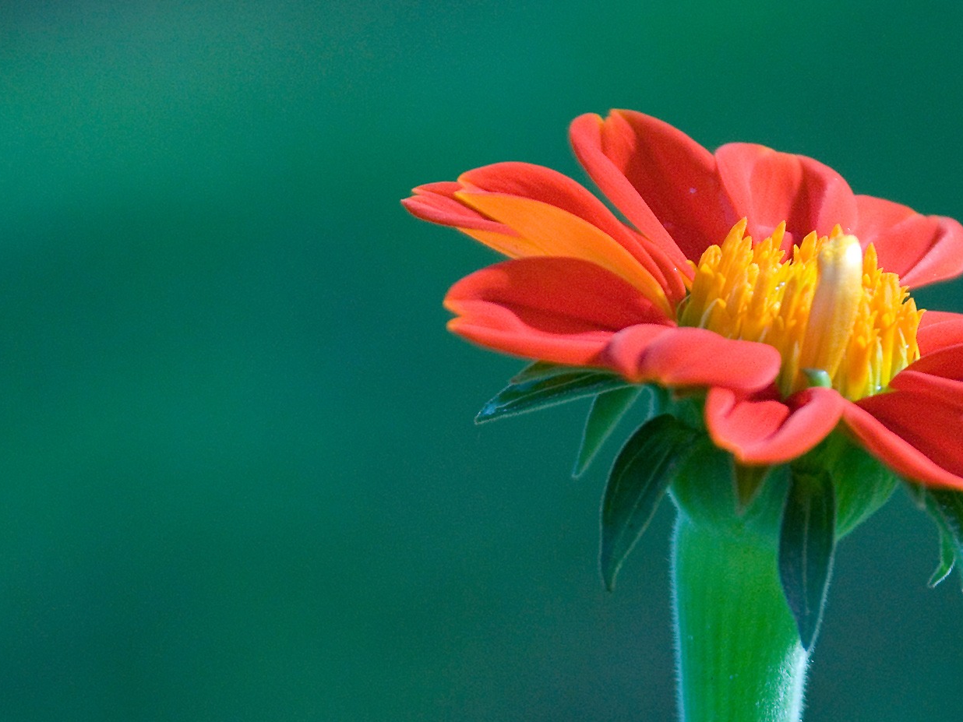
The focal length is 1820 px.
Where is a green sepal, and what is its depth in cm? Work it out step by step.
Pixel: (807, 550)
Edges: (805, 648), (809, 473)
Apparent size = sqrt((809 - 805)^2 + (648 - 473)^2) = 175 px
Physical size: about 1.4 cm
Distance = focal length * physical size / apparent size = 1820 * 1.4 / 175 = 14.6 cm
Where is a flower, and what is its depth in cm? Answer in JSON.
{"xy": [771, 304], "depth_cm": 15.5}
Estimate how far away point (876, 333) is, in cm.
15.5
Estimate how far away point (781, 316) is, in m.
0.15
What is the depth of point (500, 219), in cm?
15.4
